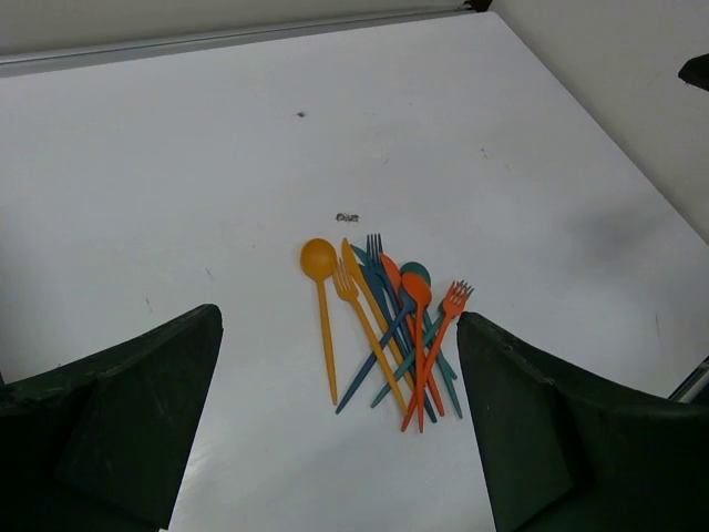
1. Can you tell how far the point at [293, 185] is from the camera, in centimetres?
Depth: 52.5 centimetres.
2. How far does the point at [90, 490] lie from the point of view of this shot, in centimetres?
8.0 centimetres from the camera.
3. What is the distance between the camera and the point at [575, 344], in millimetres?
About 534 millimetres from the camera.
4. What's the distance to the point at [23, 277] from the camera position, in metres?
0.392 metres or so.
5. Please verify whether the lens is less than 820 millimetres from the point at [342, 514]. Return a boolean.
true
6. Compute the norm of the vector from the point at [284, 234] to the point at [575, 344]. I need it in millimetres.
378 millimetres or so.
